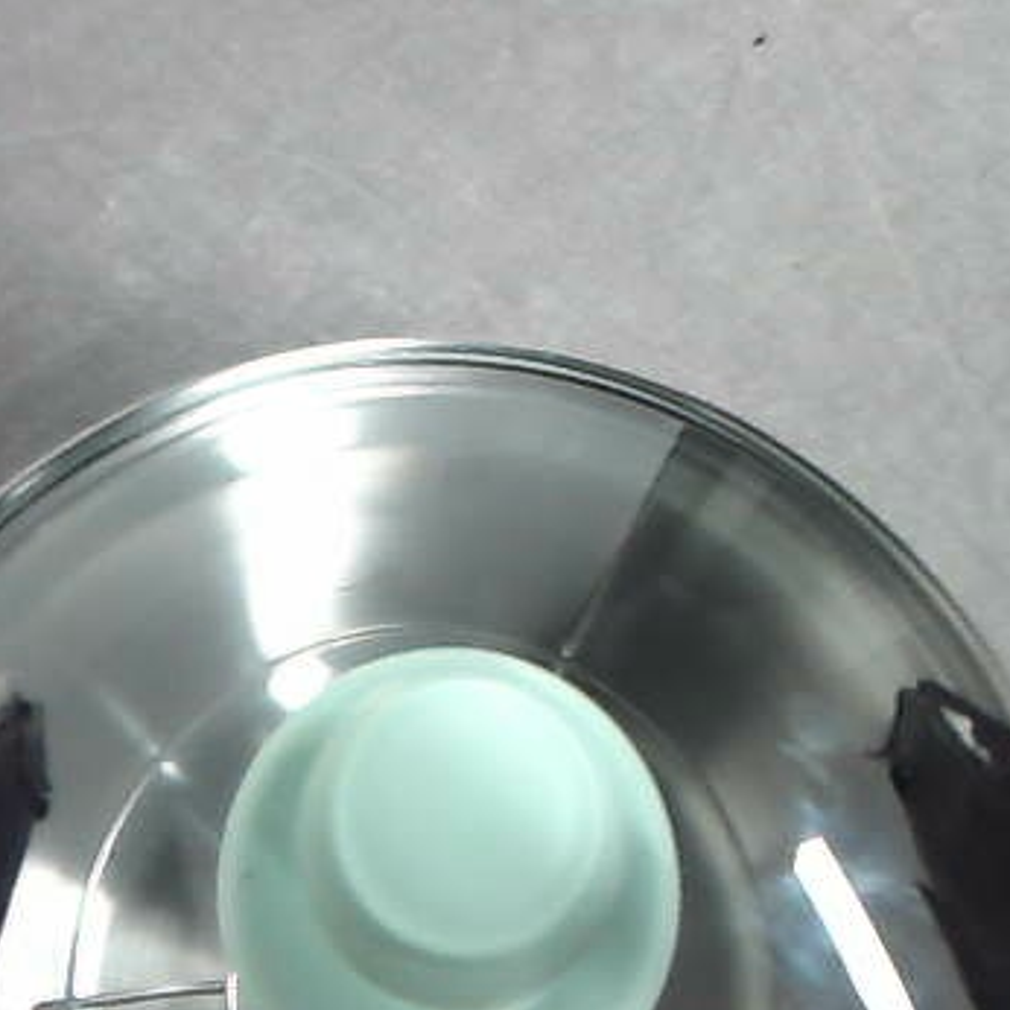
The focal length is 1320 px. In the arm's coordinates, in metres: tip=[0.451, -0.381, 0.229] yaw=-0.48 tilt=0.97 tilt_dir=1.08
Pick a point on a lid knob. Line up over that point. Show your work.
Lid knob: pixel (450, 883)
Where the gripper would land: (481, 753)
Offset right in the picture: about -0.003 m
Offset up in the picture: about -0.012 m
Picture right, in the arm's axes = (cos(yaw), sin(yaw)) = (cos(-0.48), sin(-0.48)) = (0.887, -0.462)
Picture up, in the arm's axes = (-sin(yaw), cos(yaw)) = (0.462, 0.887)
Move = offset right * picture right + offset up * picture up = -0.003 * (0.887, -0.462) + (-0.012) * (0.462, 0.887) = (-0.008, -0.009) m
Goal = tip + move = (0.451, -0.381) + (-0.008, -0.009) = (0.443, -0.390) m
Length of the move = sqrt((-0.008)^2 + (-0.009)^2) = 0.012 m
Lined up to begin with (within 0.02 m)? 0.012 < 0.02, so yes
